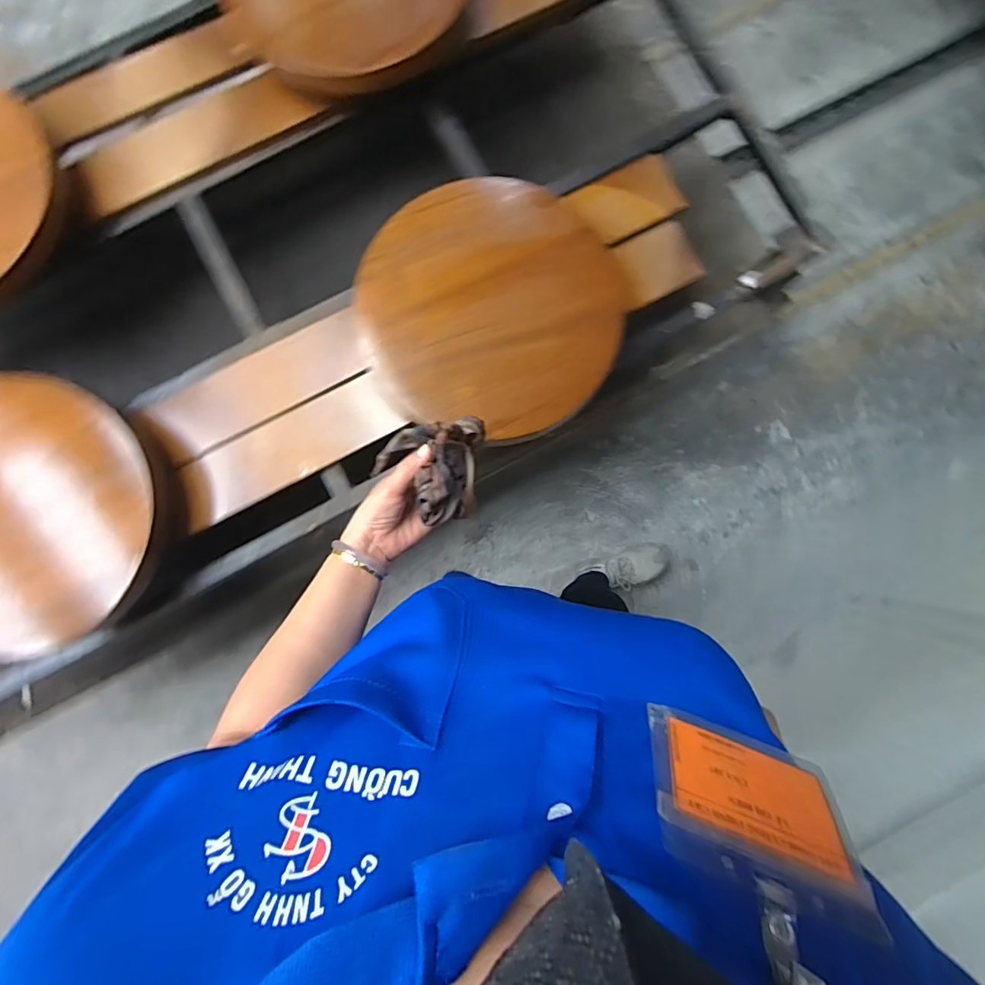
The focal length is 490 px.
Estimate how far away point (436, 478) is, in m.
0.506
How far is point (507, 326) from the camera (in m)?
0.764
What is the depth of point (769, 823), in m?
0.241
